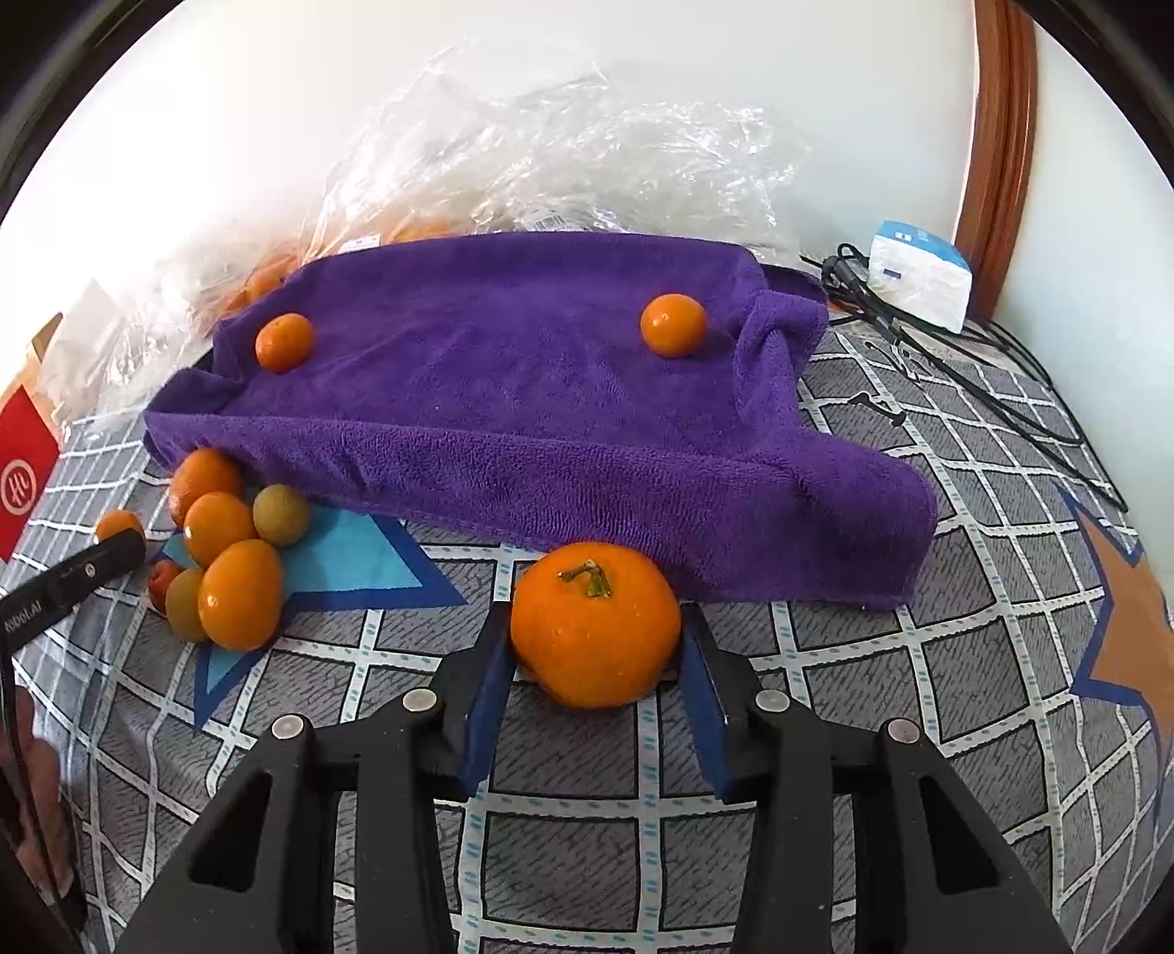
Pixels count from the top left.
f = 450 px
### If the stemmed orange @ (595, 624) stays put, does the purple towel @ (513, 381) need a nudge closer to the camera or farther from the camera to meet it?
Closer

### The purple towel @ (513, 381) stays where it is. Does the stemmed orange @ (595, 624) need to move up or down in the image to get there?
Up

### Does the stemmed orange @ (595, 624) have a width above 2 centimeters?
Yes

